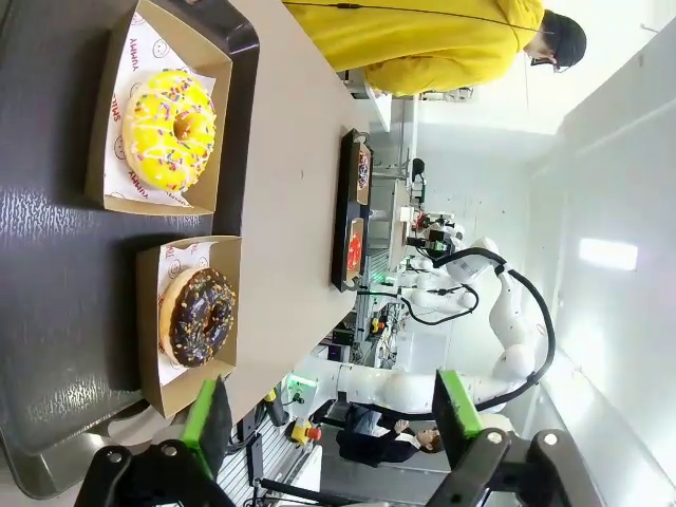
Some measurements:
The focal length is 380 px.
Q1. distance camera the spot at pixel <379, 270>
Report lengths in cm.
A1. 274.4

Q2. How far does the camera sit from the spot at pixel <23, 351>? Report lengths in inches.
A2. 6.9

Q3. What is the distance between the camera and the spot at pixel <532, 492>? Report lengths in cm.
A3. 8.5

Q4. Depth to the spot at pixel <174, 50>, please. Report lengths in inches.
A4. 10.3

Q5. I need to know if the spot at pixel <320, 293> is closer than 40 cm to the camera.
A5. no

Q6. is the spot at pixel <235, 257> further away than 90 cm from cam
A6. no

